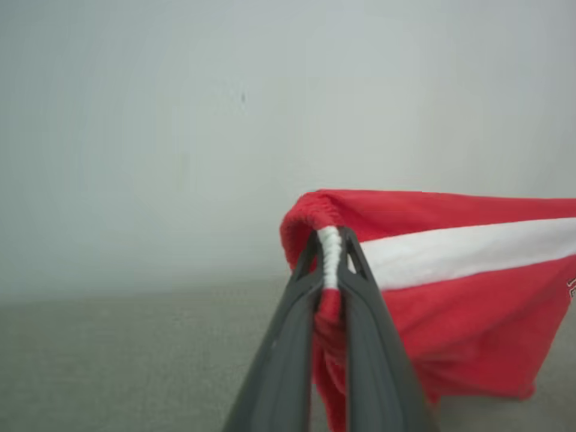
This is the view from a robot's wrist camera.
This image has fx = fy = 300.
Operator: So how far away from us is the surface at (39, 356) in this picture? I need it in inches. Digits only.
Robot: 9.8
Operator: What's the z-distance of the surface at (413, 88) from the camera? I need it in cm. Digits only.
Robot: 55.4
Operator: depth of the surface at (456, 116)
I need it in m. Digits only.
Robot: 0.575
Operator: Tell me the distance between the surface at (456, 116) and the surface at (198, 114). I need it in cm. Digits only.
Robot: 50.6
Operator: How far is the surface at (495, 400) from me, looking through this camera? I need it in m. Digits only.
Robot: 0.256
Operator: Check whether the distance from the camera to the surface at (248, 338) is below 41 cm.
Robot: Yes
